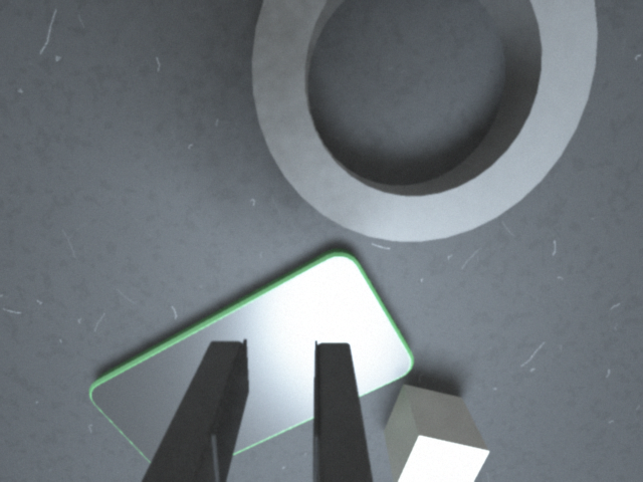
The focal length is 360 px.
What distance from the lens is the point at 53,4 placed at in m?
0.131

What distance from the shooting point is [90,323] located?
171 mm

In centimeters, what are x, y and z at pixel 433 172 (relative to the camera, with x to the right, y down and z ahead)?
(4.6, -2.9, 14.8)

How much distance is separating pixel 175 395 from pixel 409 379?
11.5cm

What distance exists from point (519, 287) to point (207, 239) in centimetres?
14.3

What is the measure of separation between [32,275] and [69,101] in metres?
0.081

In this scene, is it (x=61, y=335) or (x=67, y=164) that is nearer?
(x=67, y=164)

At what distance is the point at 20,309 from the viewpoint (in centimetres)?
16.9

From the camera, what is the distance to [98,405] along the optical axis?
17.6cm

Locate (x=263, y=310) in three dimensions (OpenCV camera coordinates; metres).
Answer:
(-0.026, 0.031, 0.159)

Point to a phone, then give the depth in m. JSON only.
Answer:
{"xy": [274, 349], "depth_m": 0.166}

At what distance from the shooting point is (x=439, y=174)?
5.86 inches

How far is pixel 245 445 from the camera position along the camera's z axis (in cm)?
18.3

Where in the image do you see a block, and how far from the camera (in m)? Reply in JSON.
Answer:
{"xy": [433, 438], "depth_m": 0.152}

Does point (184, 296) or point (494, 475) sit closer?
point (184, 296)

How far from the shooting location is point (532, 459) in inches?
7.71

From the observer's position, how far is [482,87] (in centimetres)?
13.9

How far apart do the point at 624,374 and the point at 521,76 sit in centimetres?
15.7
